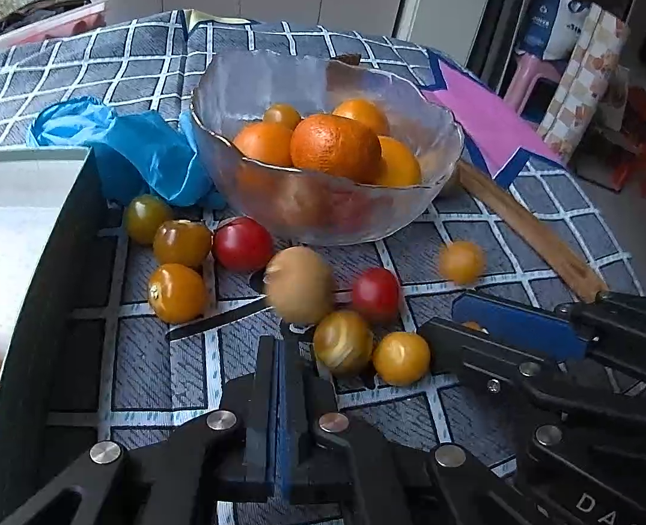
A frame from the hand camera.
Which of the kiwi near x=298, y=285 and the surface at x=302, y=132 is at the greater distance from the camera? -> the surface at x=302, y=132
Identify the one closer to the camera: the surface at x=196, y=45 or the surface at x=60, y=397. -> the surface at x=60, y=397
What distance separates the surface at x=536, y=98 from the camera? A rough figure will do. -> 50 in
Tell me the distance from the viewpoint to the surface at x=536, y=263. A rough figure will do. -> 7 in
